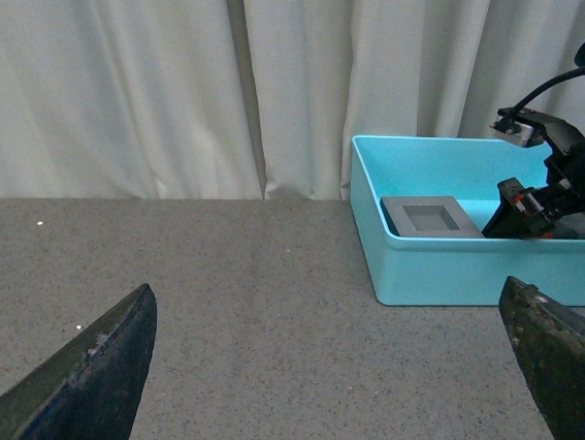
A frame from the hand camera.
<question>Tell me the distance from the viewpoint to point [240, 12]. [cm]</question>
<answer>50</answer>
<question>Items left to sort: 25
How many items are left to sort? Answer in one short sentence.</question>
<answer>There are 25 items left to sort.</answer>
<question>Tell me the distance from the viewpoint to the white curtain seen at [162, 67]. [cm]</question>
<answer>52</answer>
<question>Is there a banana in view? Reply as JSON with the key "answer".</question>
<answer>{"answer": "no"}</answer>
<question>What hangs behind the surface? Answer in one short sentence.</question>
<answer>A pale curtain hangs behind it.</answer>
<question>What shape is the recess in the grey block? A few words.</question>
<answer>Roughly square</answer>
